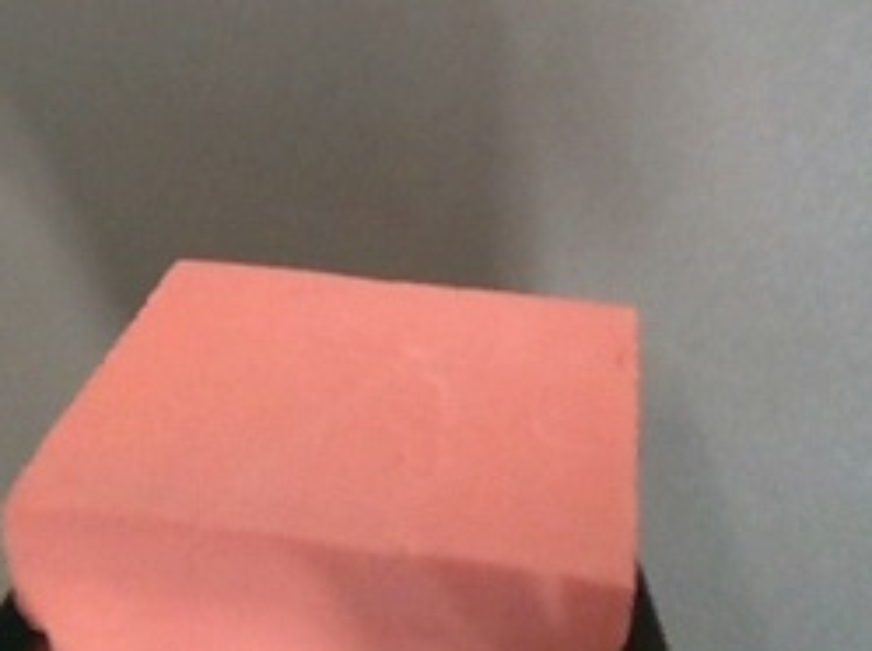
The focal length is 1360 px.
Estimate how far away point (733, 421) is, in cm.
22.9
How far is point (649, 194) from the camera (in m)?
0.223
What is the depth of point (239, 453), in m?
0.139
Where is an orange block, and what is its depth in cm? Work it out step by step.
Pixel: (320, 533)
Edge pixels: (33, 621), (625, 621)
Apparent size = 625 - 33 = 592 px
Real size: about 5.9 cm
Distance from the camera = focal length * real size / apparent size = 1360 * 5.9 / 592 = 13.6 cm
